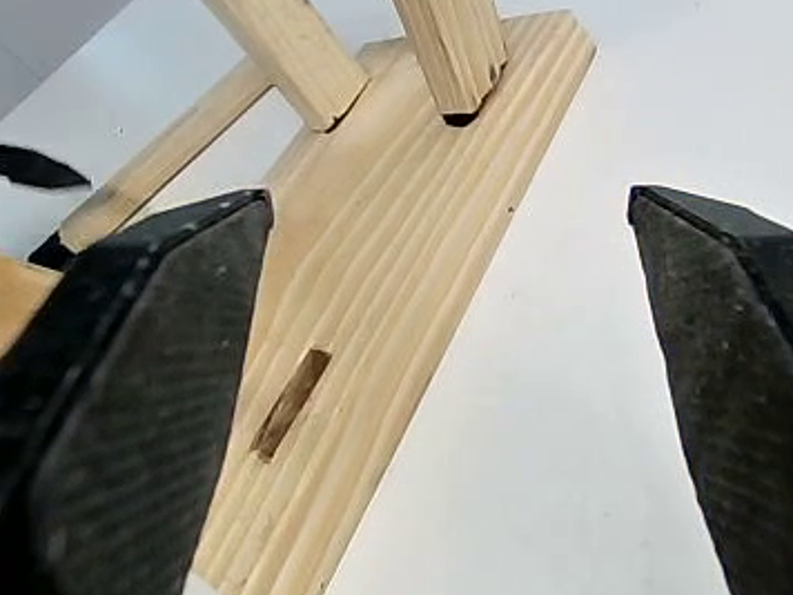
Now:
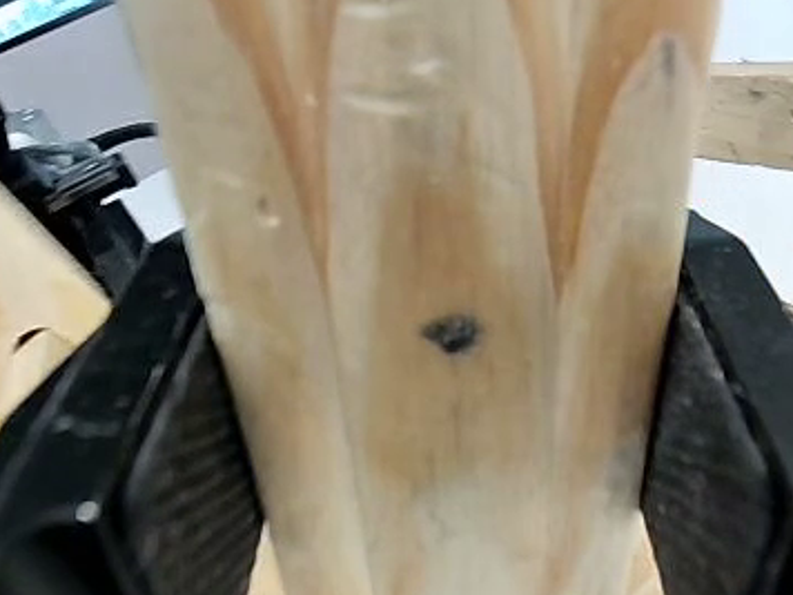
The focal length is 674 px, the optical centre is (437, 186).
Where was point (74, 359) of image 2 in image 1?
on the gripper
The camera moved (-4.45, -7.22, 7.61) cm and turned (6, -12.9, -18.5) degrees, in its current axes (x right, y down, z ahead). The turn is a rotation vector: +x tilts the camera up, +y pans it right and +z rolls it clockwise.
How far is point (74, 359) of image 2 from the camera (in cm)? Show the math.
Match in image 1: it moves with the camera, so can't triangulate
Depth ≈ 6.1 cm
